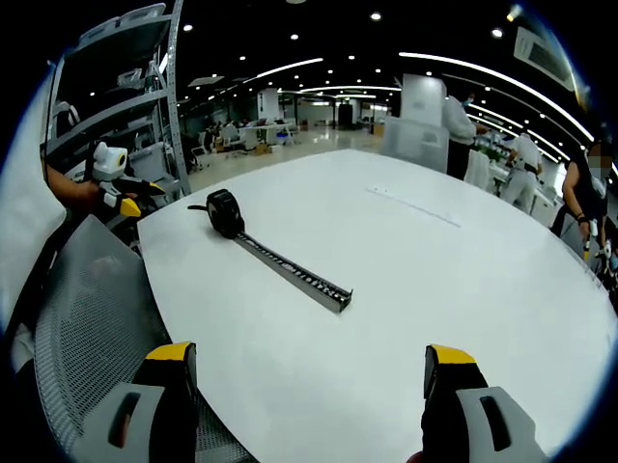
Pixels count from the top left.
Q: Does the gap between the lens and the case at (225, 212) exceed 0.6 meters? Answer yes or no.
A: no
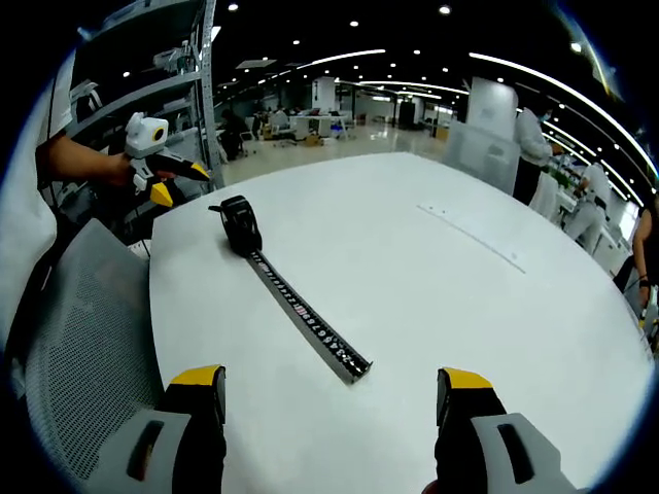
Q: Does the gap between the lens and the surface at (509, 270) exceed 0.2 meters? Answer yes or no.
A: yes
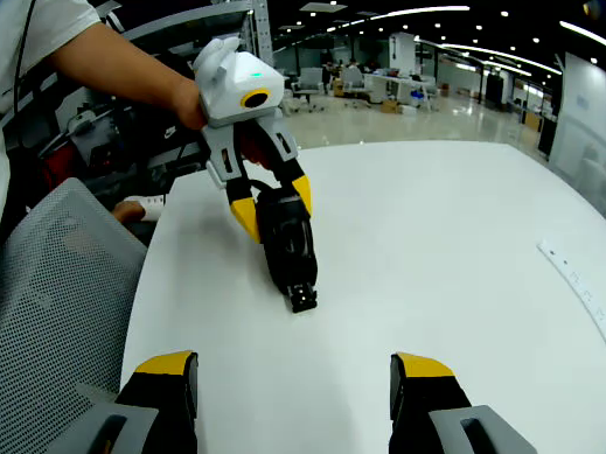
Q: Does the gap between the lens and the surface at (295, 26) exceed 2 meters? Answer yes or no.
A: yes
